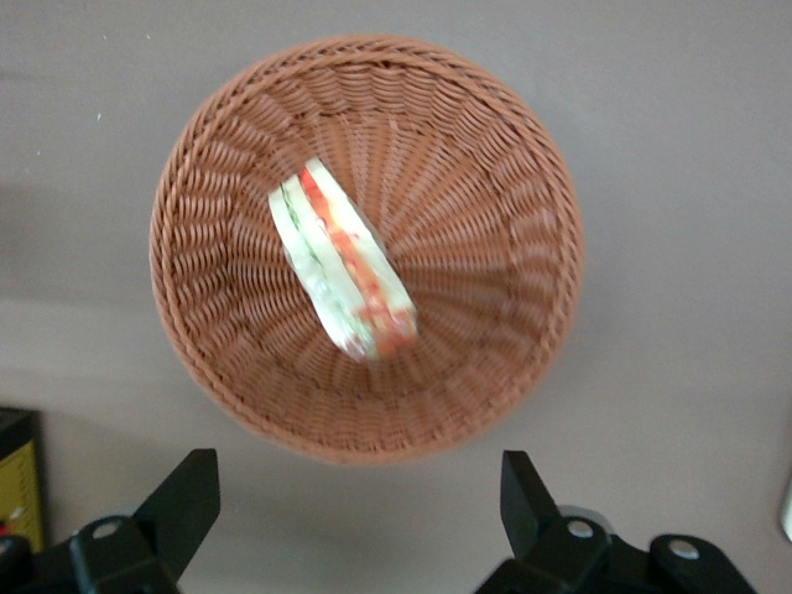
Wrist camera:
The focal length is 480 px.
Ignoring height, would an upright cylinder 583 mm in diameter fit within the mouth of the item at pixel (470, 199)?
no
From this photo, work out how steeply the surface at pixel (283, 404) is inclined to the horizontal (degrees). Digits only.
61
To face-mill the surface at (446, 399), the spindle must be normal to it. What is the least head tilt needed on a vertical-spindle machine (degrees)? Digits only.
59
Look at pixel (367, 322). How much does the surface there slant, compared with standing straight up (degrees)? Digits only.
71
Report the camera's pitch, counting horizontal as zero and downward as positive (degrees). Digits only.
77
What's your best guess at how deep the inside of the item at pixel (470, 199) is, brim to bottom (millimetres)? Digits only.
45
